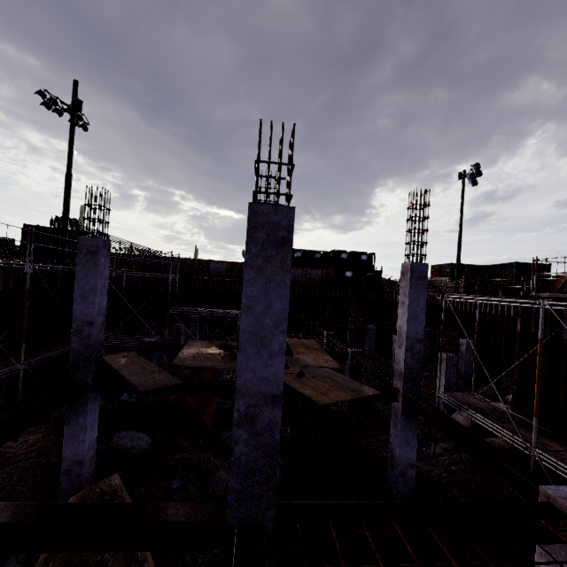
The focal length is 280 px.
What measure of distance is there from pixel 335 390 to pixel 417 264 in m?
4.75

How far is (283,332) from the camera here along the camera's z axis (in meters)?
3.65

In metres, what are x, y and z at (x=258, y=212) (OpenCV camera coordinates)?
(-0.32, -0.91, 3.62)

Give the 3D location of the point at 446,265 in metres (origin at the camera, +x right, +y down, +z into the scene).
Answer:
(26.72, -2.97, 46.34)

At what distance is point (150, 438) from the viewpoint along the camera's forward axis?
39.1 feet

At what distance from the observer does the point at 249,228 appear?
11.8ft

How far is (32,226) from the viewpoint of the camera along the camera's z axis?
64.1 feet

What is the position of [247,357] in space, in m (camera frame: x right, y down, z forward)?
(-0.46, 0.94, 3.61)

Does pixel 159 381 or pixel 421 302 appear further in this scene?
pixel 421 302

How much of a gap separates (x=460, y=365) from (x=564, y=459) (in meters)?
14.2

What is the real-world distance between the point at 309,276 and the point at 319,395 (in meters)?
28.4

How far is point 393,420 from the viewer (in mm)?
9430

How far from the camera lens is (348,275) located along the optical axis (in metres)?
36.7

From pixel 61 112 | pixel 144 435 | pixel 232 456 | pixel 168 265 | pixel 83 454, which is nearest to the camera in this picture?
pixel 232 456

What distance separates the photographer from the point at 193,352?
12.1 metres

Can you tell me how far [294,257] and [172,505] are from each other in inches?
1493

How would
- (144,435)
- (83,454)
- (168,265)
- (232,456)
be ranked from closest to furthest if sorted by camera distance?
(232,456)
(83,454)
(144,435)
(168,265)

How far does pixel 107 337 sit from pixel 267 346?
16.6m

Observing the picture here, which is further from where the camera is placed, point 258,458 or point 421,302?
point 421,302

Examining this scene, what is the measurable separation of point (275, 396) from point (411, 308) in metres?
6.87

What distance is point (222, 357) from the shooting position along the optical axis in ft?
36.0

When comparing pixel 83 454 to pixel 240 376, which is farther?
pixel 83 454

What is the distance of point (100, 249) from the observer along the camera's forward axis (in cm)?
823
